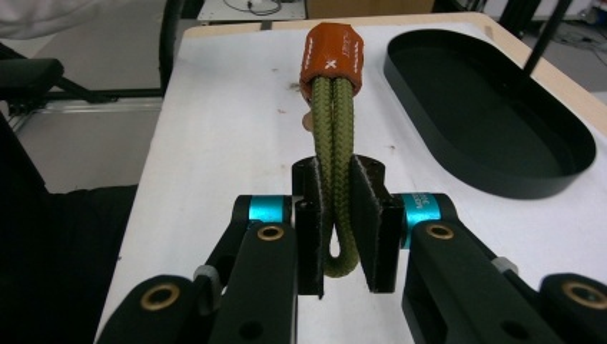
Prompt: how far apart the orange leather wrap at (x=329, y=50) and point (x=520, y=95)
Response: 0.383 metres

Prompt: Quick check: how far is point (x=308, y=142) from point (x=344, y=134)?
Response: 0.245 metres

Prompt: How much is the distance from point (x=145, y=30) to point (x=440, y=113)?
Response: 2.406 metres

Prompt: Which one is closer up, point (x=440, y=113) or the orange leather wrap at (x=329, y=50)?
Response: the orange leather wrap at (x=329, y=50)

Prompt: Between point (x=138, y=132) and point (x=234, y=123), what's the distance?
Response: 1.284 metres

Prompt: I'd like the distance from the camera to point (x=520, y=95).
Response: 0.380 metres

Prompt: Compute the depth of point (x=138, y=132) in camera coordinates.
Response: 1.440 metres

